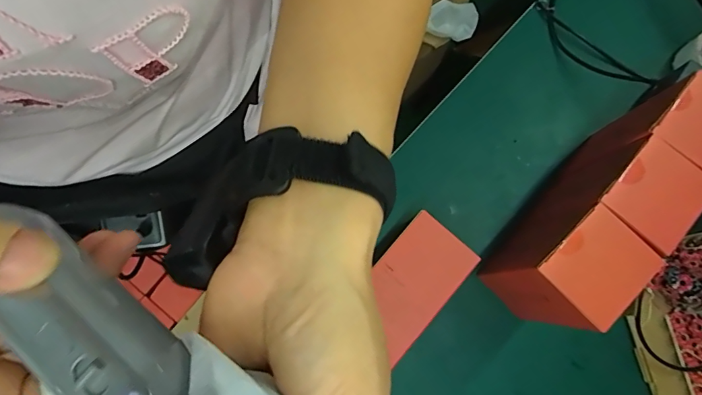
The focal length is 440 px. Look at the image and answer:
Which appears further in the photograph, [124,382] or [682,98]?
[682,98]

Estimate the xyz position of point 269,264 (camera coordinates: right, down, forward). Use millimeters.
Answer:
(-29, 24, 157)

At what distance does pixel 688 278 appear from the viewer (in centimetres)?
51.9

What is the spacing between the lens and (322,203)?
16.5 cm

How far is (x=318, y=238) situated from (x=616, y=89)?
1.854 ft

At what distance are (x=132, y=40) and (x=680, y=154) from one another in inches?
17.28

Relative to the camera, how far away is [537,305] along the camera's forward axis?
440mm

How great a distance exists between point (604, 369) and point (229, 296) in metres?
0.530

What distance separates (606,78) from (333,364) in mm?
596

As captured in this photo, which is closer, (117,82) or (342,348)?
(342,348)

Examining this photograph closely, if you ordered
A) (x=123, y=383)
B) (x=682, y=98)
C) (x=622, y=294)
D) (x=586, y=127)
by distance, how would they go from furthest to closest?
(x=586, y=127), (x=682, y=98), (x=622, y=294), (x=123, y=383)

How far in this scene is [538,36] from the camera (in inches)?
24.86

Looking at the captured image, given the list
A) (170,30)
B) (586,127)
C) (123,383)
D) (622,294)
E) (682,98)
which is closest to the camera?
(123,383)

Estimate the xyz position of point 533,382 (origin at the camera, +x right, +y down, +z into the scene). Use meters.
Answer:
(0.221, 0.224, 0.533)

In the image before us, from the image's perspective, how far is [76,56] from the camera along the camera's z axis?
166mm

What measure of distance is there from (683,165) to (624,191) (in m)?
0.060

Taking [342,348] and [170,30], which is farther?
[170,30]

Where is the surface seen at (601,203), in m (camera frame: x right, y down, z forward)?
(0.219, 0.006, 0.384)

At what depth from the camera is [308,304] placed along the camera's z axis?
14.8 cm

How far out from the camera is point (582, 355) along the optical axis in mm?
532

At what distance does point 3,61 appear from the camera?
15.9cm

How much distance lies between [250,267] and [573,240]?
1.032ft

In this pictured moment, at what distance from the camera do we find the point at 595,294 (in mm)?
367
